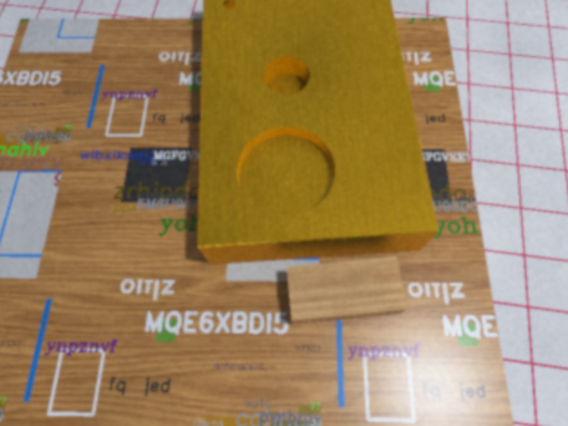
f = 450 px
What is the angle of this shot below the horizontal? 71 degrees.
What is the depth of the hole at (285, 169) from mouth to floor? 1.0 centimetres.
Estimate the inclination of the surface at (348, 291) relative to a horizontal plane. 0 degrees.
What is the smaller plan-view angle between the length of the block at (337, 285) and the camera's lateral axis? 5 degrees.
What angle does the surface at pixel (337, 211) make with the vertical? 90 degrees.
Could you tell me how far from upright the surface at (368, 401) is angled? 90 degrees.
